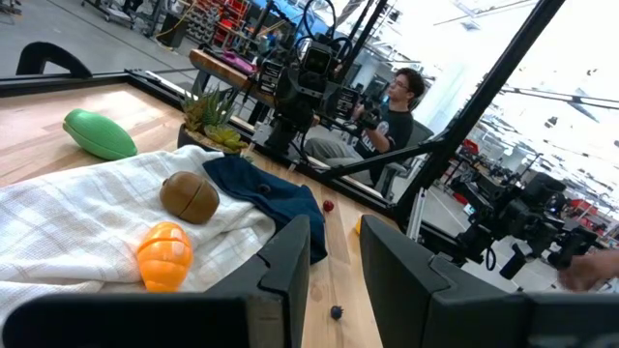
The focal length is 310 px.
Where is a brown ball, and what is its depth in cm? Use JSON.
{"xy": [190, 196], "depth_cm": 35.4}
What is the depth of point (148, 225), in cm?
31.5
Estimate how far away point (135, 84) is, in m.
0.70
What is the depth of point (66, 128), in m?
0.39
